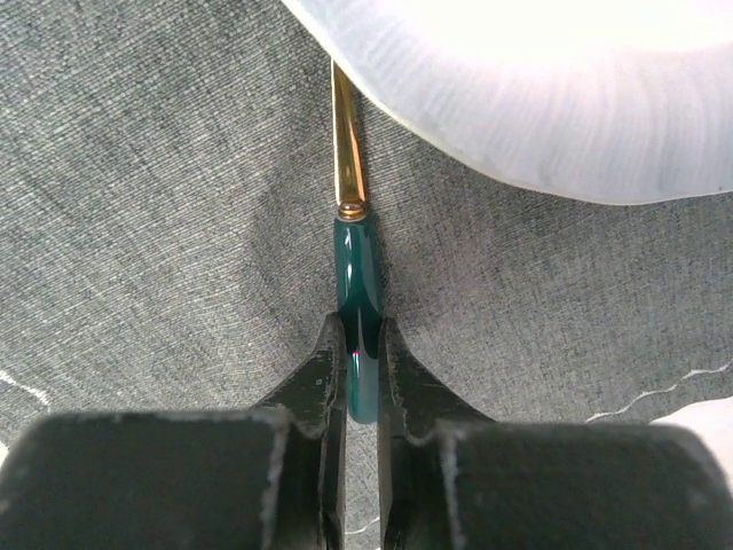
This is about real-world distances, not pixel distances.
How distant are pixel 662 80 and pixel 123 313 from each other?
6.44 inches

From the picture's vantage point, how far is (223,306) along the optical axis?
5.77 inches

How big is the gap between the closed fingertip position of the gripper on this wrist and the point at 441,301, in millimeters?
30

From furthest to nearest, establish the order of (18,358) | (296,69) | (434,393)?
(18,358)
(296,69)
(434,393)

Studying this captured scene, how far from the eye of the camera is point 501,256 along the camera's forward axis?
0.503 feet

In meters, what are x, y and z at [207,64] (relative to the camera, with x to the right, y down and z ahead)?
(-0.041, -0.053, 0.113)

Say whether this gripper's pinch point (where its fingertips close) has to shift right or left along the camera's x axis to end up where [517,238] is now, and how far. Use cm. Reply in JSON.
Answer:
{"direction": "right", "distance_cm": 5.2}

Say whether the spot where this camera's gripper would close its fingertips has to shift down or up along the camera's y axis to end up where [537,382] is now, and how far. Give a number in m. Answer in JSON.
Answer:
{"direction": "down", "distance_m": 0.028}

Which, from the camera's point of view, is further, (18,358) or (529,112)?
(18,358)

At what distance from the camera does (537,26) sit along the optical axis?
0.099 meters

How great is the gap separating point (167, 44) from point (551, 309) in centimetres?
14.9

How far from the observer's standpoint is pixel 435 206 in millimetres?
141

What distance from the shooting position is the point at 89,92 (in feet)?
0.366

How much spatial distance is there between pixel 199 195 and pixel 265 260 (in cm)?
2.7

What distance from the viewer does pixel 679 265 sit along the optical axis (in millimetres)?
167

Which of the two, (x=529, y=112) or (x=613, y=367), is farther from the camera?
(x=613, y=367)

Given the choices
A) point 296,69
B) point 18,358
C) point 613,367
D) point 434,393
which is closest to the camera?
point 434,393

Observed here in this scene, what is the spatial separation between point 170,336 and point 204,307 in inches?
0.66

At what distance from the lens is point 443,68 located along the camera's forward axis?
0.088 metres

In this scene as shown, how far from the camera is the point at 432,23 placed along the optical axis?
0.088 meters

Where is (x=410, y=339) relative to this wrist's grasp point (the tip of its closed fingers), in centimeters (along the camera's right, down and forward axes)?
(1.7, 0.7, 1.5)

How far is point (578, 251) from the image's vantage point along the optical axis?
157mm

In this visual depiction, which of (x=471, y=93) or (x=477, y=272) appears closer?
(x=471, y=93)

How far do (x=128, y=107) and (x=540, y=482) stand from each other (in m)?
0.126

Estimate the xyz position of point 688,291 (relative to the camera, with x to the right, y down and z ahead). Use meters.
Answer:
(0.126, 0.006, 0.175)

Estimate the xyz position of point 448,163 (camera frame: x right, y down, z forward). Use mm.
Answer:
(24, -34, 135)

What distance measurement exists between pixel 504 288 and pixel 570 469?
0.133 metres
